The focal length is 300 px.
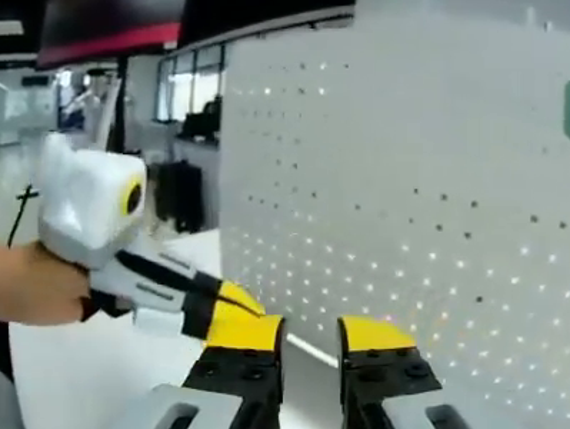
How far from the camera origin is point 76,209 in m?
0.15

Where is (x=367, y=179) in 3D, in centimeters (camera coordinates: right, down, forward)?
(7.3, -3.0, 25.9)

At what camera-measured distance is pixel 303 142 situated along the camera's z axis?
11.79 inches

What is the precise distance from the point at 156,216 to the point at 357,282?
282.2 centimetres

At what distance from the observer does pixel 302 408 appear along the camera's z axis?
27.3cm

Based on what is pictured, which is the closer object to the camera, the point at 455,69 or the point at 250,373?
the point at 250,373

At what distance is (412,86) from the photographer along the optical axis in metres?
0.21

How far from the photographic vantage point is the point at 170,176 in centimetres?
249.4

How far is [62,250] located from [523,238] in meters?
0.32

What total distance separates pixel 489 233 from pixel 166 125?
5.32 m

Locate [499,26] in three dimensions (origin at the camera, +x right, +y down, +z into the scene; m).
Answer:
(0.156, -0.134, 0.148)

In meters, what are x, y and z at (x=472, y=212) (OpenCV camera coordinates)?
(0.142, 0.002, 0.200)

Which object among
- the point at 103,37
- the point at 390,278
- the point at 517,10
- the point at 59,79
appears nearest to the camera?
the point at 390,278

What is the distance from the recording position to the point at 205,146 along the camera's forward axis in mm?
2538

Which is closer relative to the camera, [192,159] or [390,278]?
[390,278]

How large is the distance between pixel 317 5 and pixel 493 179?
12.926 feet

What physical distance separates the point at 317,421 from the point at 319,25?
13.730 feet

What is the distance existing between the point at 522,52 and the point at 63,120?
4.99m

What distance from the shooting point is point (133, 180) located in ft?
0.58

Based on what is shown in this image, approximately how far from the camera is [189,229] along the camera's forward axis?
8.675ft

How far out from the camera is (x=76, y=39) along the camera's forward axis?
0.58 m

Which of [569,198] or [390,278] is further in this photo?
[390,278]

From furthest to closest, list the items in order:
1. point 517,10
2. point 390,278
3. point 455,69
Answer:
point 517,10
point 390,278
point 455,69
